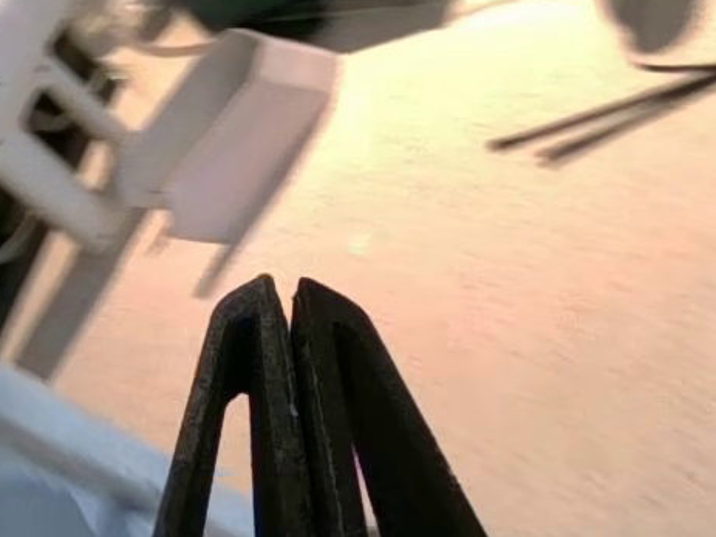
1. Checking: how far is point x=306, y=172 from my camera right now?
approximately 66.8 centimeters
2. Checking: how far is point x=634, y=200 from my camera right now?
approximately 51.9 centimeters
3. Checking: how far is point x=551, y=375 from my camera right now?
approximately 49.1 centimeters
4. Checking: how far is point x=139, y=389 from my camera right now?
approximately 64.5 centimeters
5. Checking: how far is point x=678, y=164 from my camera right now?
approximately 51.6 centimeters
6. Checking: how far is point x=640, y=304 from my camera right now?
approximately 48.7 centimeters
